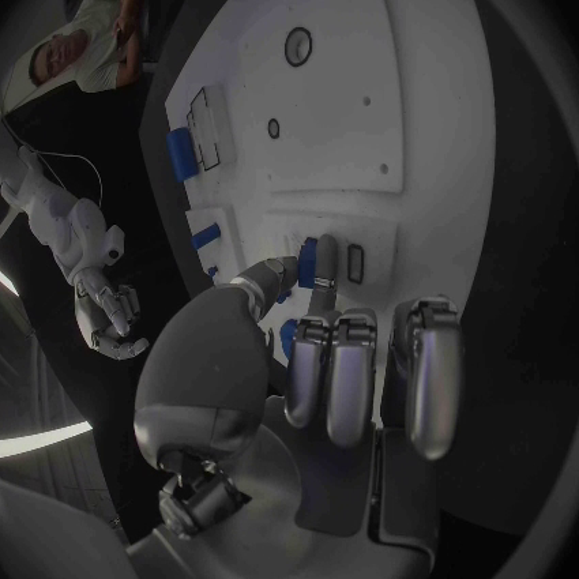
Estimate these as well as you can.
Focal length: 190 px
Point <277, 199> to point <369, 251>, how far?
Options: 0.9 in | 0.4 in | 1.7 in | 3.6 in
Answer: 3.6 in
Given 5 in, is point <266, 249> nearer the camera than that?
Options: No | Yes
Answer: No
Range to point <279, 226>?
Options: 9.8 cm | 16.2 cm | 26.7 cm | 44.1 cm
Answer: 16.2 cm
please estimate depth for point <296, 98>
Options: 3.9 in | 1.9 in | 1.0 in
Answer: 3.9 in
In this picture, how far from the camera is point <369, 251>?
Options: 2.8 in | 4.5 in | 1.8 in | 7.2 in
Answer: 4.5 in
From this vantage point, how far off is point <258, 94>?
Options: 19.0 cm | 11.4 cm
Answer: 11.4 cm
